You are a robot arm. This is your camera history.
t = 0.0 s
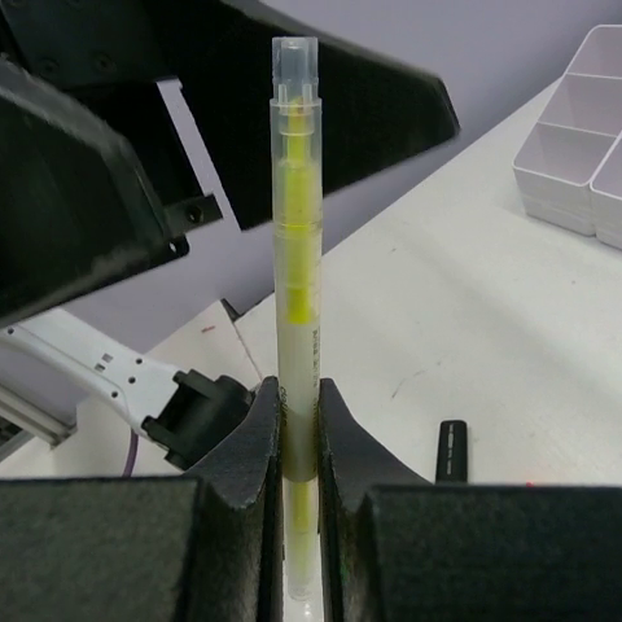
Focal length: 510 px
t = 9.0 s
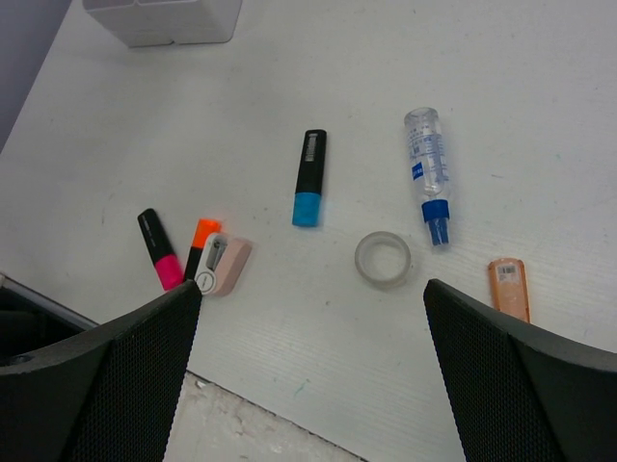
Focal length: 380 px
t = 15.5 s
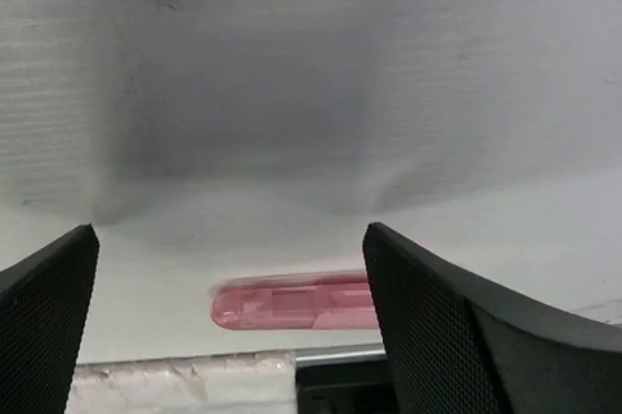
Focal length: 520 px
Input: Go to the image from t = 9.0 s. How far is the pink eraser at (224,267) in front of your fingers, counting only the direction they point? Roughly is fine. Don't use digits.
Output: fourteen centimetres
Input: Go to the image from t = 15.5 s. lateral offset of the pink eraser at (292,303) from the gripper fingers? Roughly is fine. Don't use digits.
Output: right two centimetres
